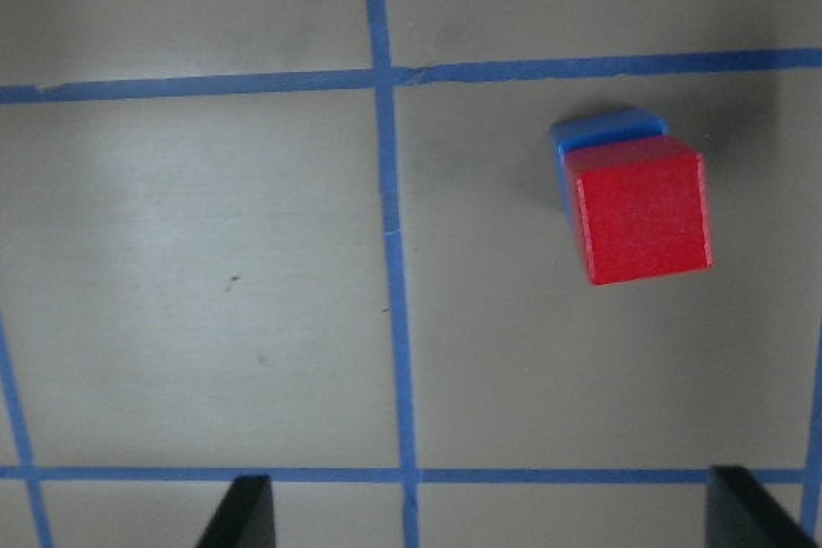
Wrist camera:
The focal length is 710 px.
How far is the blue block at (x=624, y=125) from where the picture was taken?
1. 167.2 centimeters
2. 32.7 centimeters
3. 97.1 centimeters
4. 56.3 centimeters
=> 2
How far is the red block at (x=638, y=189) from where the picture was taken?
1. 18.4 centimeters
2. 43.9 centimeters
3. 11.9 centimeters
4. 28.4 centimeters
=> 4
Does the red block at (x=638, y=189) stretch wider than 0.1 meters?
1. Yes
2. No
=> 2
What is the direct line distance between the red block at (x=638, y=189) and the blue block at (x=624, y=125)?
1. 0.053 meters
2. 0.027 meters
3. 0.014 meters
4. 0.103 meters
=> 1
